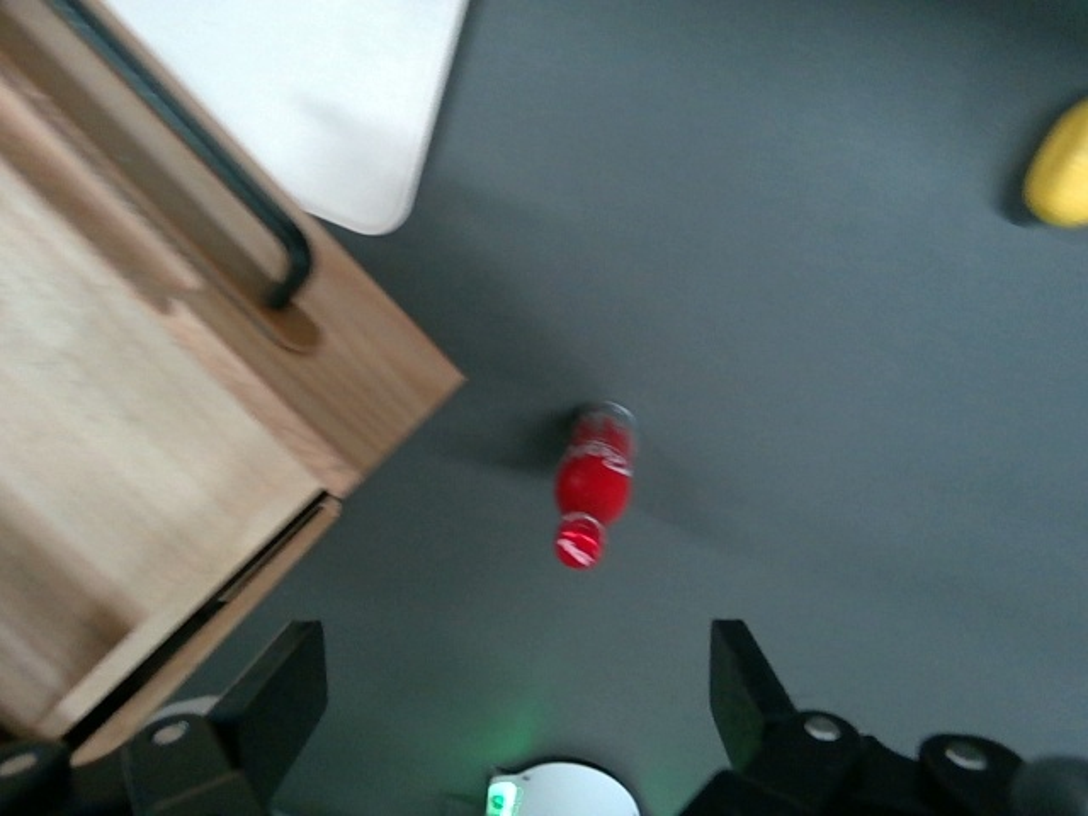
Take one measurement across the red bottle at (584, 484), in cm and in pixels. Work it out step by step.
Actual size ≈ 5.3 cm
Edges: (556, 482), (630, 489)
Size in pixels = √((630 - 556)² + (489 - 482)²) = 74 px
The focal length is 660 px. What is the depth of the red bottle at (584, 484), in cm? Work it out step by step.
Distance from the camera = focal length × actual size / size in pixels = 660 × 5.3 / 74 = 47.3 cm
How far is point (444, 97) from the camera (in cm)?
48.8
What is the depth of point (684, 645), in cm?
63.9
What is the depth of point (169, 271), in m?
0.24
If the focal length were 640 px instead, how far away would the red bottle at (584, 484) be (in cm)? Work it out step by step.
Distance from the camera = focal length × actual size / size in pixels = 640 × 5.3 / 74 = 45.8 cm
